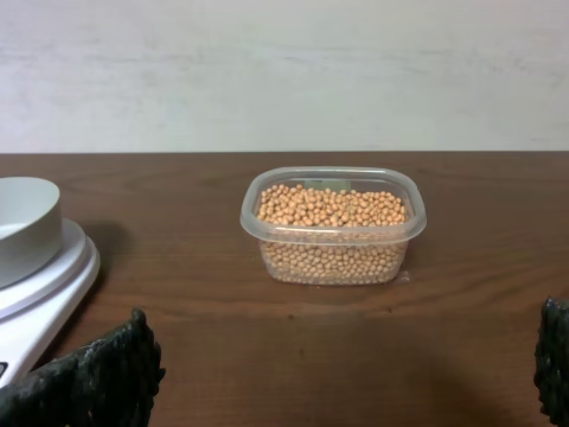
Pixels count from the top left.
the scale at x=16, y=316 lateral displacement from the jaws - 234 millimetres to the left
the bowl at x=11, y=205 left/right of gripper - left
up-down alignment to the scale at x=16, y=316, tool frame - 112 millimetres down
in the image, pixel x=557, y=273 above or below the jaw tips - above
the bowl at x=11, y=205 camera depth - 322 millimetres
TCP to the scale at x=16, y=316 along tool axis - 146 millimetres
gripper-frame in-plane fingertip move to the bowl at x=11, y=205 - 278 millimetres to the left and 58 millimetres down
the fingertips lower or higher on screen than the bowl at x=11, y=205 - lower
